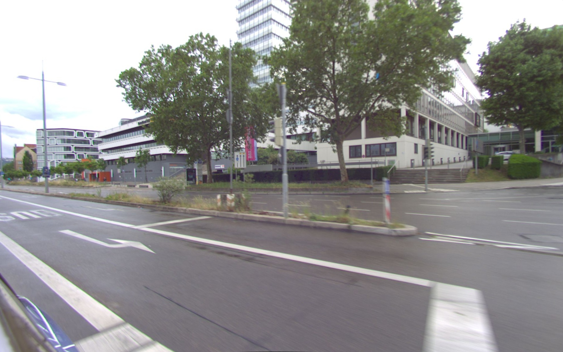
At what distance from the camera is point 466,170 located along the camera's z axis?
2870cm

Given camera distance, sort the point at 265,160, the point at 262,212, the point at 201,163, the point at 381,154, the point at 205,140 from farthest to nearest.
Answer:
the point at 265,160, the point at 201,163, the point at 381,154, the point at 205,140, the point at 262,212

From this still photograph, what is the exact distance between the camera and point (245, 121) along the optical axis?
32.7 m

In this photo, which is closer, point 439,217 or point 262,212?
point 439,217

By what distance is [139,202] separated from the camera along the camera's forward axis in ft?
57.1

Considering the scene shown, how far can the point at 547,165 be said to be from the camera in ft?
88.5

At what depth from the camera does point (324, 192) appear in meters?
24.0

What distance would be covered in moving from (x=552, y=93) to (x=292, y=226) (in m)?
37.2

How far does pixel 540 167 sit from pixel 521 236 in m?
26.3

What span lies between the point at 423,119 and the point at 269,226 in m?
40.3

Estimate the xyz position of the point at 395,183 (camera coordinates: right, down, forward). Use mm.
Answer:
(11249, 751, 27837)

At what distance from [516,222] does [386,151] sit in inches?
856

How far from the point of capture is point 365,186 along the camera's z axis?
2830 centimetres

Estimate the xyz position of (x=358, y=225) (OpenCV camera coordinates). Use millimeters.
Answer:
(2315, 1381, 8289)

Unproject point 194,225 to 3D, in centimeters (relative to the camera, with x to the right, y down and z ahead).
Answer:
(-298, 177, 1051)

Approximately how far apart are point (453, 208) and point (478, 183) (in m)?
16.8

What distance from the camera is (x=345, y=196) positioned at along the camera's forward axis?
2274cm

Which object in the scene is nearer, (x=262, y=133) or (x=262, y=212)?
(x=262, y=212)

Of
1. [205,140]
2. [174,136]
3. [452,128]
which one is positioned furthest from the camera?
[452,128]

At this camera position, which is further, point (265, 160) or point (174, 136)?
point (265, 160)

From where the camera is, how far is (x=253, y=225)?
9.92 metres

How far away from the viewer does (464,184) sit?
2611 centimetres

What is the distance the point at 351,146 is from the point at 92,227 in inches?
1318
